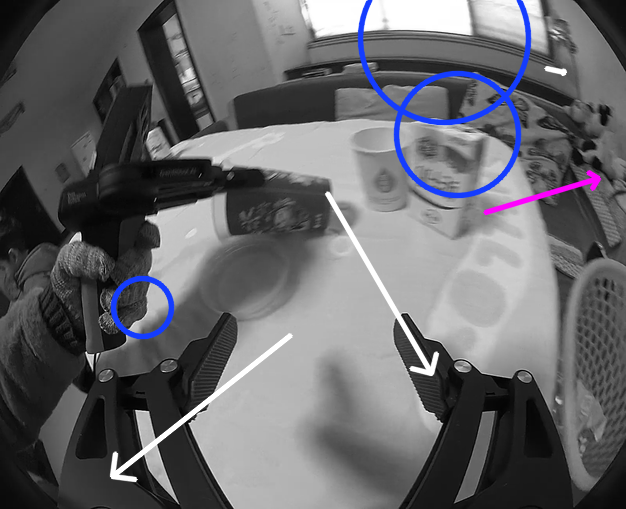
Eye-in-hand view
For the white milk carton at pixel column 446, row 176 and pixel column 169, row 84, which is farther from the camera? Pixel column 169, row 84.
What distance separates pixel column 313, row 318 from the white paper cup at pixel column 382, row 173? 6.1 in.
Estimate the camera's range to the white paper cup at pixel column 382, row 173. 9.0 in.
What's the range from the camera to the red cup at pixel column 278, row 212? 9.1 in.
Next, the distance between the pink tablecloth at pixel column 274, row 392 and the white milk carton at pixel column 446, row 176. 9.1 in.
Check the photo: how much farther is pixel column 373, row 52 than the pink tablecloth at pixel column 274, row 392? 47.2 in.
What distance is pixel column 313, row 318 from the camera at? 7.8 in.
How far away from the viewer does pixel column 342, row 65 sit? 47.8 in.
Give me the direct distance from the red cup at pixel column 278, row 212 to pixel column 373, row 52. 76.7 in.
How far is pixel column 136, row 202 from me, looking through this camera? 4.9 in.
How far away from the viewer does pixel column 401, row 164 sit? 8.6 in.
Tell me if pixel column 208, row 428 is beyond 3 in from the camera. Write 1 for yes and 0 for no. 1
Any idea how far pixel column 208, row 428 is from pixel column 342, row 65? 68.8 in.
